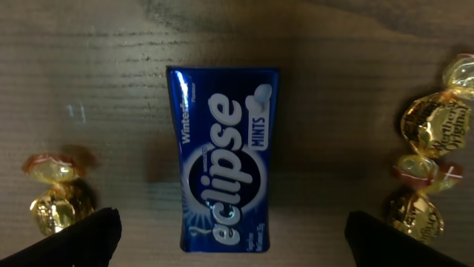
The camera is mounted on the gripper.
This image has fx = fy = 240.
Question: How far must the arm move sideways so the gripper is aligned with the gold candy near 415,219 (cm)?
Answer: 8 right

